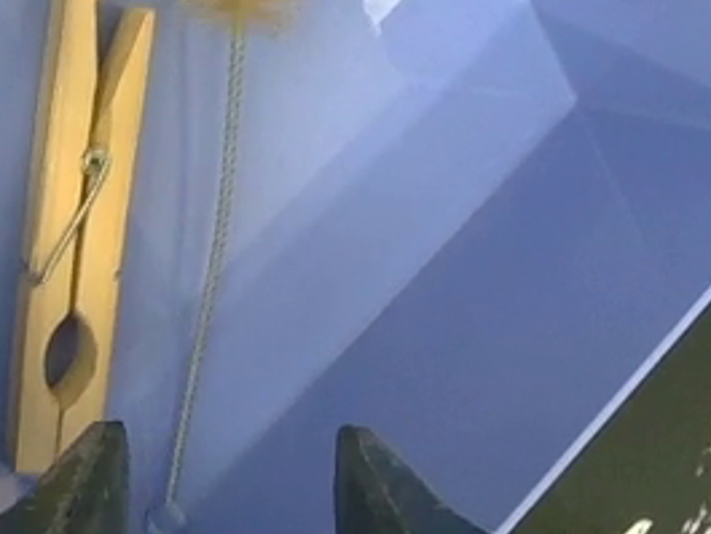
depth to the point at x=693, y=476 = 35.2 centimeters
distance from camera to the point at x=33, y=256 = 18.9 centimeters
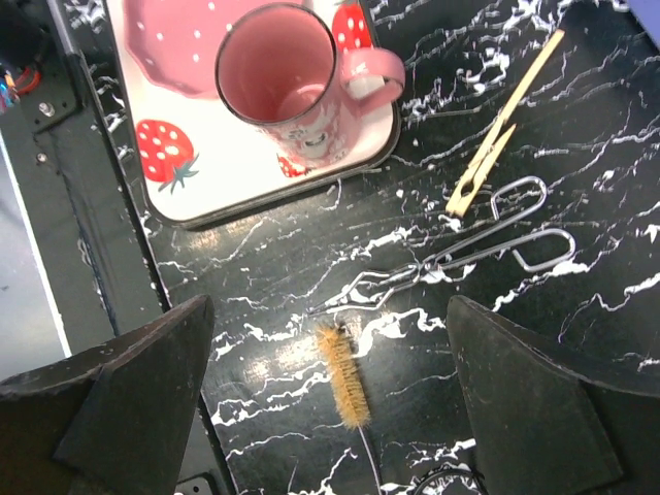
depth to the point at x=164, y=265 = 41.8 centimeters
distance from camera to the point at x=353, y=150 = 37.4 centimeters
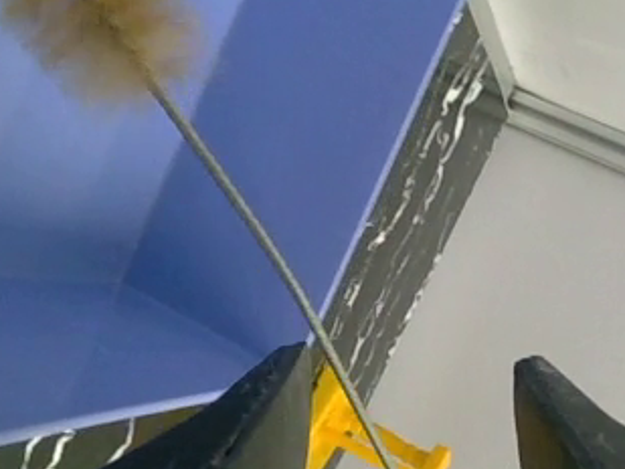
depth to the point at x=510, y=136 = 69.9 centimeters
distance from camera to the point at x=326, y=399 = 50.6 centimeters
